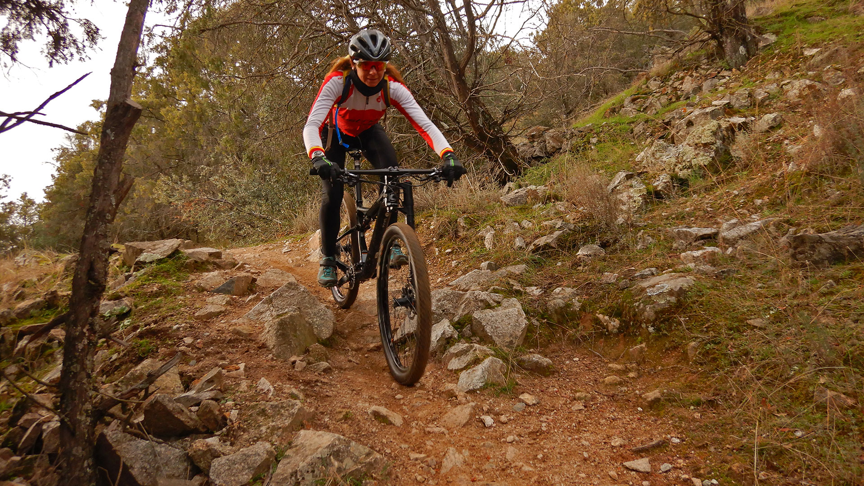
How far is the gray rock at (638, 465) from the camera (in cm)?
200.8
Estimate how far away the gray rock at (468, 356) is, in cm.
317.6
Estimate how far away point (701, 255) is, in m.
3.355
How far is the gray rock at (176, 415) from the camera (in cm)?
204.3
